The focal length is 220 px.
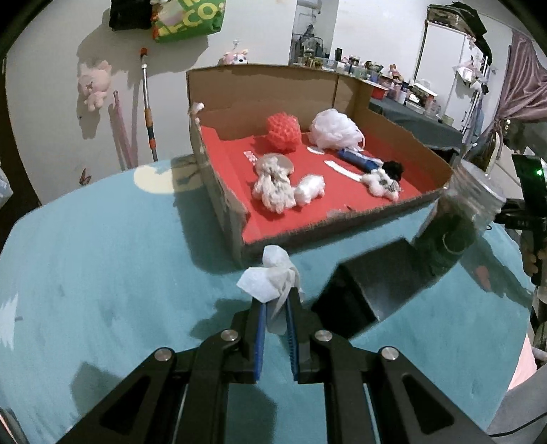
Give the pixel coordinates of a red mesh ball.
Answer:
(283, 130)

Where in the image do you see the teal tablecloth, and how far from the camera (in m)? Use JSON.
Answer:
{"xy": [115, 270], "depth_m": 0.159}

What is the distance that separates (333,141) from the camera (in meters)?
0.334

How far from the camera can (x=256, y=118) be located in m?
0.344

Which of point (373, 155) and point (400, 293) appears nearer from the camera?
point (400, 293)

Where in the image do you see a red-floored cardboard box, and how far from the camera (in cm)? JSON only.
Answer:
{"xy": [222, 192], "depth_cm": 15.4}

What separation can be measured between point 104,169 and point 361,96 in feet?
4.268

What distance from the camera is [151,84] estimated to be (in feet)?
2.640

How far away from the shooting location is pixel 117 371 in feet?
0.320

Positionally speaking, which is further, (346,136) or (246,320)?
(346,136)

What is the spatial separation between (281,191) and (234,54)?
3.483 feet

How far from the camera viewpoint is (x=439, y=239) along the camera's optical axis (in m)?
0.148

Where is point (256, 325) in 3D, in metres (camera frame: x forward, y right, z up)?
(0.082, -0.007, -0.042)

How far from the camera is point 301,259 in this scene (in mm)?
190

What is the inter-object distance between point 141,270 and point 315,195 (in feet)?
0.629

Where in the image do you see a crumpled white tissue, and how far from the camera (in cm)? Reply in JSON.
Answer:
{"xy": [269, 282], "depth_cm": 10.7}

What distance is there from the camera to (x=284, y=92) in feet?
1.078

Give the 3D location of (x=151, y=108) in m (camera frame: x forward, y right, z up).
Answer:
(0.895, -0.630, 0.605)

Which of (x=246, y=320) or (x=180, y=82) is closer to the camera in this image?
(x=246, y=320)

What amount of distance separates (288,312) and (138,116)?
1.219 metres

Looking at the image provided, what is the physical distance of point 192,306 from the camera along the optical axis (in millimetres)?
148

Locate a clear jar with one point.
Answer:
(463, 213)
